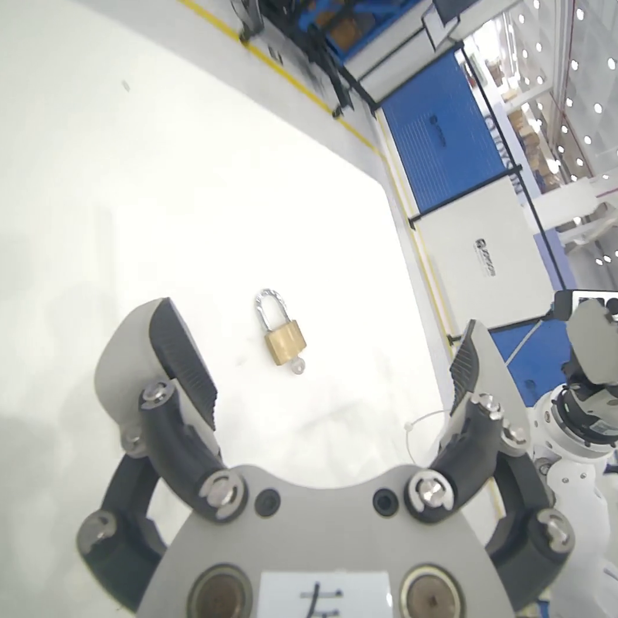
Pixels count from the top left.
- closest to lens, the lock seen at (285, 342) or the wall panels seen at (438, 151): the lock
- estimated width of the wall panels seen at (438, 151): 866 mm
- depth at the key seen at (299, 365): 310 mm
